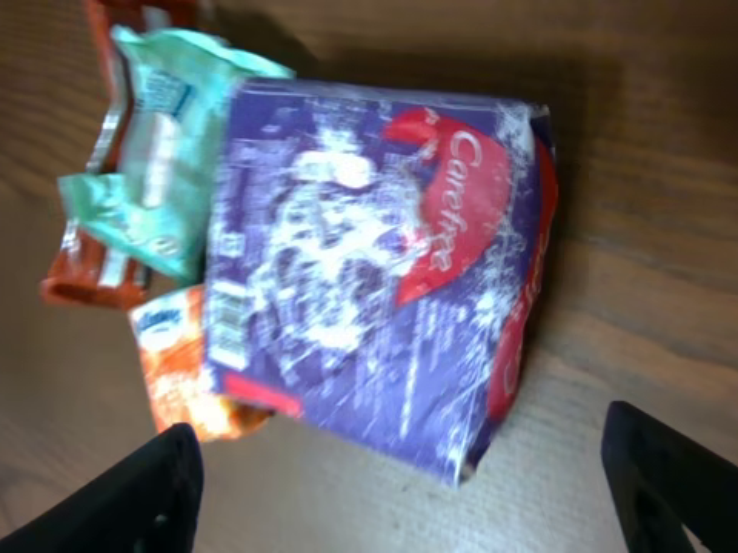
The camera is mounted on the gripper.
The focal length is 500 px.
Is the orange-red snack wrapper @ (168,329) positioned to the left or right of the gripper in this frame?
left

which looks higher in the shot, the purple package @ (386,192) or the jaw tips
the purple package @ (386,192)

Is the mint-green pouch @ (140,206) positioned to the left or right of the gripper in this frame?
left

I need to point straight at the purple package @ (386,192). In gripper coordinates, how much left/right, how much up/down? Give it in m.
left by 0.001 meters and up by 0.031 meters

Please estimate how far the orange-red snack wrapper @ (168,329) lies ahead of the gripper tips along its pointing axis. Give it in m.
0.130 meters

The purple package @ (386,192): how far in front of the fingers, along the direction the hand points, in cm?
7.6 centimeters

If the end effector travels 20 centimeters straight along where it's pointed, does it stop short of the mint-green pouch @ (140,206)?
no

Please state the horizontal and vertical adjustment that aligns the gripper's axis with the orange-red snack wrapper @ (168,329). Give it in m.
left by 0.104 meters and down by 0.050 meters

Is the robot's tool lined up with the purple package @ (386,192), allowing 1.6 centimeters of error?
no

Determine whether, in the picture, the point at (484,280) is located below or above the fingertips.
above

